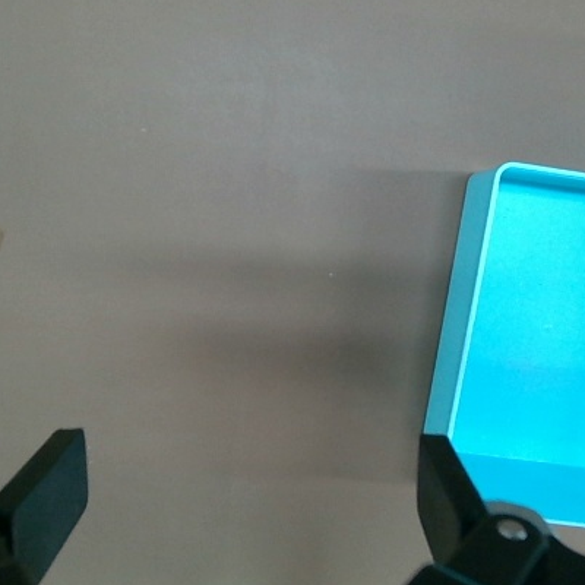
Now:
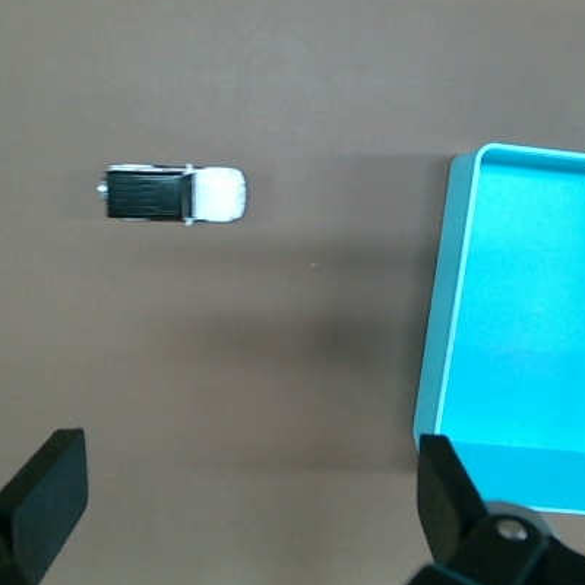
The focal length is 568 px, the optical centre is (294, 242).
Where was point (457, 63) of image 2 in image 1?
[476, 85]
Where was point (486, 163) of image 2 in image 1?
[503, 181]
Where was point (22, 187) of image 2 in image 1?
[50, 189]
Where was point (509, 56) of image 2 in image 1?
[527, 79]
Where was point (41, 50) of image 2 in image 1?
[76, 57]
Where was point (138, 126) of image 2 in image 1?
[166, 134]
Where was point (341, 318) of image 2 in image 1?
[356, 327]
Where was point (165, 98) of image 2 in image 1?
[194, 108]
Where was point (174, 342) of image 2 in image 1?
[192, 346]
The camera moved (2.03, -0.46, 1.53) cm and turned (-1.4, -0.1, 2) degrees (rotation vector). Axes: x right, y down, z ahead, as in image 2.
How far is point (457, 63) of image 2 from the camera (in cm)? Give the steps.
In image 1: (476, 85)
Lens distortion: small
Corrected for the turn = (476, 85) rotated by (1.4, 0.1, -2) degrees = (473, 64)
Disparity in x = 473 - 457 = 16 px
Pixels from centre = 473 - 294 = 179 px
Depth = (focal length · move right - pixels from centre · move ahead) / disparity = (568 · 2.03 - 179 · 1.53) / 16 = (1153.04 - 273.87) / 16 = 879.17 / 16 = 54.9 cm
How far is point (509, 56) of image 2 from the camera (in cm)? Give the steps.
In image 1: (527, 79)
Lens distortion: small
Corrected for the turn = (527, 79) rotated by (1.4, 0.1, -2) degrees = (524, 56)
Disparity in x = 524 - 509 = 15 px
Pixels from centre = 524 - 294 = 230 px
Depth = (focal length · move right - pixels from centre · move ahead) / disparity = (568 · 2.03 - 230 · 1.53) / 15 = (1153.04 - 351.9) / 15 = 801.14 / 15 = 53.4 cm
